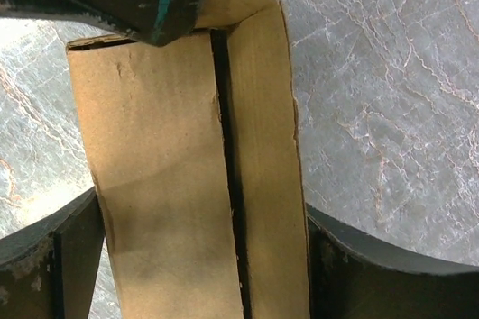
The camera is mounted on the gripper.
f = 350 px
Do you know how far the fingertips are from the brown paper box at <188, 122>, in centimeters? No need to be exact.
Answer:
My estimate: 4 centimeters.
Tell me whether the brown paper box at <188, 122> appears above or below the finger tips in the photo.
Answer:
The brown paper box at <188, 122> appears above the finger tips in the photo.
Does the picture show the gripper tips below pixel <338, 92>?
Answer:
Yes.
